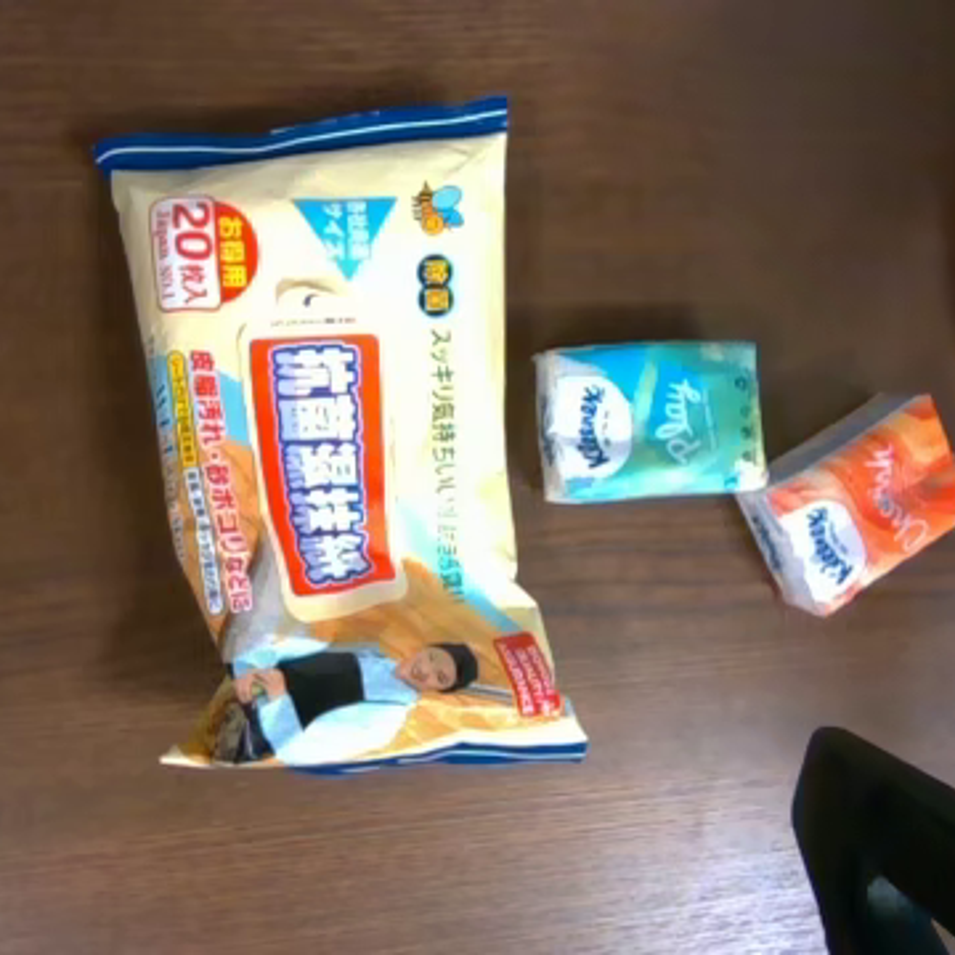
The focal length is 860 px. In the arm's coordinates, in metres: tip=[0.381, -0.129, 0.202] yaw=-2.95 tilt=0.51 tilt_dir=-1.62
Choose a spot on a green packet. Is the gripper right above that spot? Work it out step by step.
Green packet: pixel (648, 401)
Where the gripper would land: (303, 609)
Offset right in the picture ≈ 0.119 m
Offset up in the picture ≈ 0.068 m
Picture right, in the arm's axes = (cos(yaw), sin(yaw)) = (cos(-2.95), sin(-2.95)) = (-0.982, -0.190)
Picture up, in the arm's axes = (-sin(yaw), cos(yaw)) = (0.190, -0.982)
Move = offset right · picture right + offset up · picture up = 0.119 · (-0.982, -0.190) + 0.068 · (0.190, -0.982) = (-0.104, -0.089) m
Goal = tip + move = (0.381, -0.129) + (-0.104, -0.089) = (0.277, -0.218) m
Distance to move = √((-0.104)² + (-0.089)²) = 0.137 m
Lined up (within 0.02 m)? 0.137 ≥ 0.02, so no
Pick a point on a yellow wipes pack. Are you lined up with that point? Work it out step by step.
Yellow wipes pack: pixel (311, 234)
Where the gripper would land: (303, 609)
Offset right in the picture ≈ 0.002 m
Offset up in the picture ≈ 0.118 m
Picture right, in the arm's axes = (cos(yaw), sin(yaw)) = (cos(-2.95), sin(-2.95)) = (-0.982, -0.190)
Picture up, in the arm's axes = (-sin(yaw), cos(yaw)) = (0.190, -0.982)
Move = offset right · picture right + offset up · picture up = 0.002 · (-0.982, -0.190) + 0.118 · (0.190, -0.982) = (0.020, -0.116) m
Goal = tip + move = (0.381, -0.129) + (0.020, -0.116) = (0.401, -0.245) m
Distance to move = √(0.020² + (-0.116)²) = 0.118 m
Lined up (within 0.02 m)? 0.118 ≥ 0.02, so no
